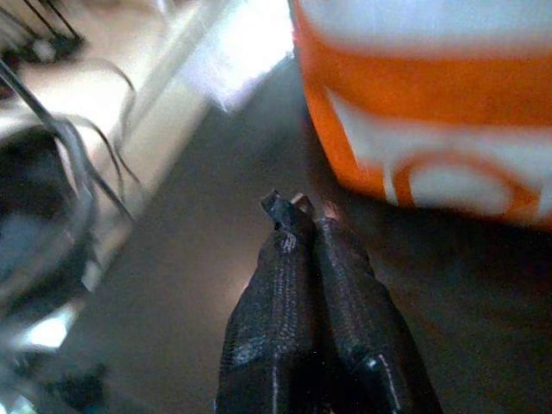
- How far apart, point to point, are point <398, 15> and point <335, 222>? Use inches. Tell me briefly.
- Straight line: 2.3 inches.
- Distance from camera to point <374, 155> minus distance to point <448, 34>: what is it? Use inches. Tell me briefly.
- Roughly 2.3 inches.
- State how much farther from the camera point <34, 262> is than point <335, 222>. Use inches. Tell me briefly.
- About 10.1 inches further away.
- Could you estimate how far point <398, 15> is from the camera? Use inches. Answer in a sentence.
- Point <398, 15> sits about 3.6 inches away.
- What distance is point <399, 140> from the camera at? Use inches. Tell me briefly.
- Around 5.1 inches.
